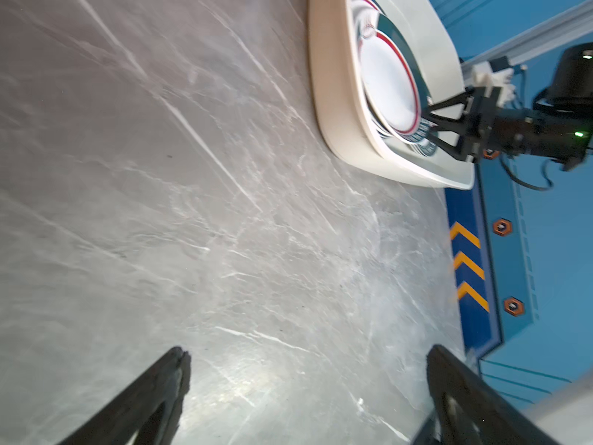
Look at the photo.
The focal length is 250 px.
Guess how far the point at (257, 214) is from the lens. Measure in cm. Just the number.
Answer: 27
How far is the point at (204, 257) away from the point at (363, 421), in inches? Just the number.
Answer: 13
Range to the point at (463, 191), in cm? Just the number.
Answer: 71
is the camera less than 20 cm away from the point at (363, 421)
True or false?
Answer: false
